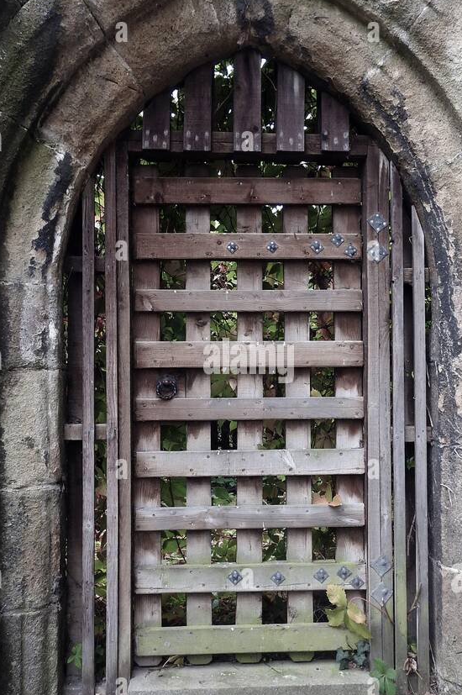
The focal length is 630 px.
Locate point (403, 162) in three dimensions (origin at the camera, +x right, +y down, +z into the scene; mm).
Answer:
(638, -676, 2368)

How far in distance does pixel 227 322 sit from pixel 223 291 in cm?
24

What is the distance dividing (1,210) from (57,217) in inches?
7.2

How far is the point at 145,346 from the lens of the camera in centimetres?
246

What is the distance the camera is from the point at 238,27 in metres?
2.37

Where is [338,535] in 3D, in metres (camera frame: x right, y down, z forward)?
(0.43, 0.76, 2.47)

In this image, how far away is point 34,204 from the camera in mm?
2248

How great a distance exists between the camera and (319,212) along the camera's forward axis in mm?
2611

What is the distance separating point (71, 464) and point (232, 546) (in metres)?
0.83

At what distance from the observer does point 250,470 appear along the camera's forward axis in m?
2.45

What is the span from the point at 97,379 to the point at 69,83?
1.06 metres

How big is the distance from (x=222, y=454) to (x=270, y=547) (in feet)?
1.96

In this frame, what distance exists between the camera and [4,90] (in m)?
2.15

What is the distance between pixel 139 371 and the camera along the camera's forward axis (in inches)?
97.6

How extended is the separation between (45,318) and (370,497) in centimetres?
140

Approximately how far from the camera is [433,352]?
2.36m

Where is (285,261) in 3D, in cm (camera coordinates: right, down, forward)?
(22, -33, 252)

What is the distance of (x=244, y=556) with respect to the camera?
2444 mm
